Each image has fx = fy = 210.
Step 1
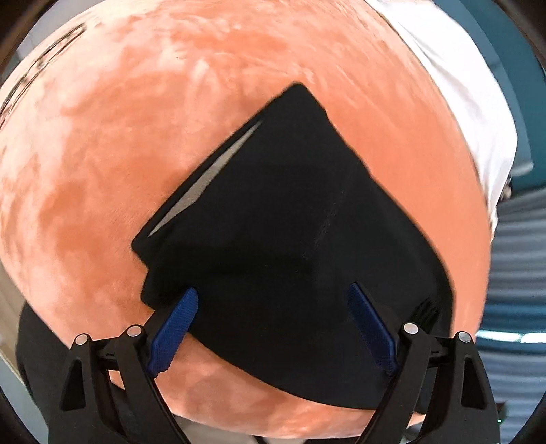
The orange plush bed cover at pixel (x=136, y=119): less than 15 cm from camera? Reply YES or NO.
YES.
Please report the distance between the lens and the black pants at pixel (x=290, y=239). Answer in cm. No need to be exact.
~14 cm.
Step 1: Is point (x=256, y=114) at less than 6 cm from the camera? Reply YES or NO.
NO.
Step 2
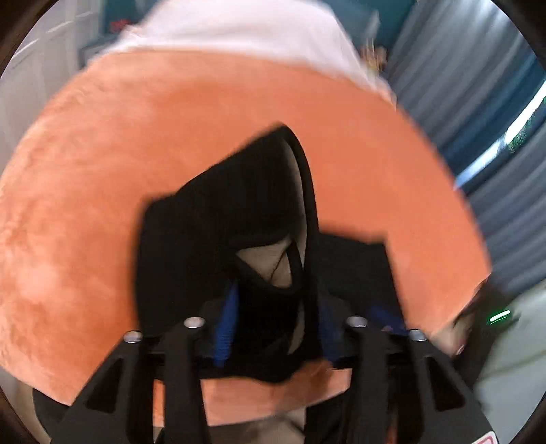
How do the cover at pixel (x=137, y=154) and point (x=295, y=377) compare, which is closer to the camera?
Point (x=295, y=377).
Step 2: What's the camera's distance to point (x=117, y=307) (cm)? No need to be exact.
~18 cm.
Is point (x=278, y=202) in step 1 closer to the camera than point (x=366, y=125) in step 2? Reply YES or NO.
YES.
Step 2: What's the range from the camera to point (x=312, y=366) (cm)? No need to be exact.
~23 cm.
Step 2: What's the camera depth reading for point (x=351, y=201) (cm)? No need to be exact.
~38 cm.
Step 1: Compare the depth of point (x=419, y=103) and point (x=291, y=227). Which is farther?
Point (x=419, y=103).
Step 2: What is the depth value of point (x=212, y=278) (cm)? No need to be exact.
~22 cm.
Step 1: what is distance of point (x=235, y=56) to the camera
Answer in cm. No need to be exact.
~13 cm.
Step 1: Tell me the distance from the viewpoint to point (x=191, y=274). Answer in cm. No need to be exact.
~11 cm.
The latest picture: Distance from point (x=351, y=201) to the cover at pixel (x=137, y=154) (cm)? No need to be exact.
~40 cm.
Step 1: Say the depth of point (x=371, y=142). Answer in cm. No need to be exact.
~20 cm.
